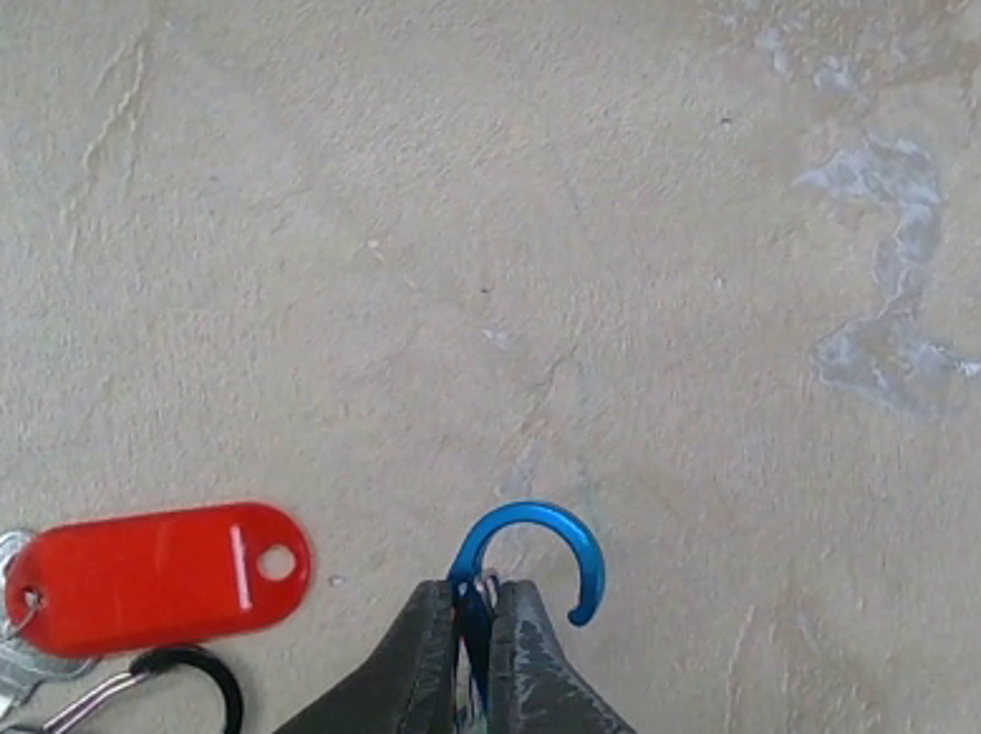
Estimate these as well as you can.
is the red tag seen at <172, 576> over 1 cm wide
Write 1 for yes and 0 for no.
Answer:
1
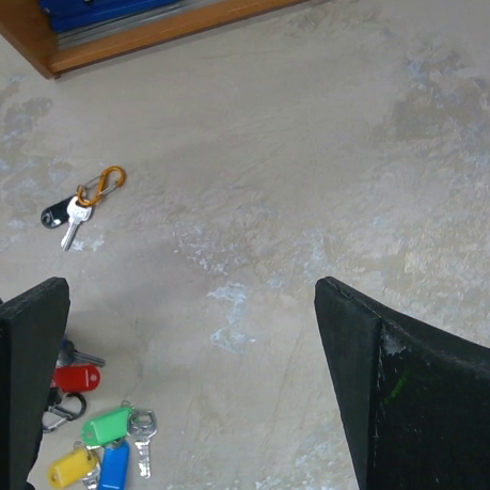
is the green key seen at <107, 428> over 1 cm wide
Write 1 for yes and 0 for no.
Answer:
1
